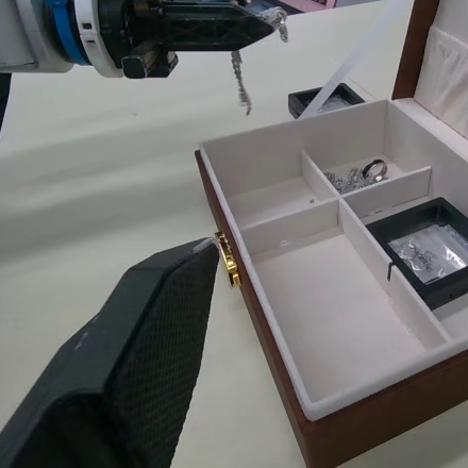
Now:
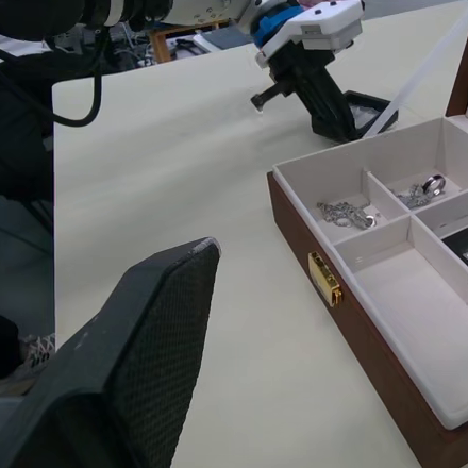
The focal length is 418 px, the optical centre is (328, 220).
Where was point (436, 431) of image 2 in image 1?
[298, 422]
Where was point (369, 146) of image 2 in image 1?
[307, 125]
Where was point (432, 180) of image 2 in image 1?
[372, 164]
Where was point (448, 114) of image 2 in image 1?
[394, 96]
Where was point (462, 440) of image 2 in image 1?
[326, 432]
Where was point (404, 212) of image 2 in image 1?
[333, 195]
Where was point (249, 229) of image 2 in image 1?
[182, 210]
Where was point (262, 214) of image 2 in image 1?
[198, 195]
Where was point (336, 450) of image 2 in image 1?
[221, 437]
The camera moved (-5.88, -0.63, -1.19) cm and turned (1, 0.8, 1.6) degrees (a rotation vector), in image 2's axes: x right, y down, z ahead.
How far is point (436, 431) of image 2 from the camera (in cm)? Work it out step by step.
Match in image 1: (298, 422)
Lens distortion: small
With the camera's turn undone = (298, 422) rotated by (-1, -0.8, -1.6) degrees = (298, 432)
Parallax in x = 298 - 436 = -138 px
Pixels from centre = 298 - 328 = -30 px
Depth = (focal length * move right - pixels from centre * move ahead) / parallax = (418 * (-5.88) - (-30) * (-1.19)) / (-138) = (-2457.84 - 35.7) / (-138) = -2493.54 / (-138) = 18.1 cm
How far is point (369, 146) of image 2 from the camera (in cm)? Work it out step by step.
Match in image 1: (307, 125)
Lens distortion: small
With the camera's turn undone = (307, 125) rotated by (-1, -0.8, -1.6) degrees = (299, 133)
Parallax in x = 299 - 369 = -70 px
Pixels from centre = 299 - 328 = -29 px
Depth = (focal length * move right - pixels from centre * move ahead) / parallax = (418 * (-5.88) - (-29) * (-1.19)) / (-70) = (-2457.84 - 34.51) / (-70) = -2492.35 / (-70) = 35.6 cm
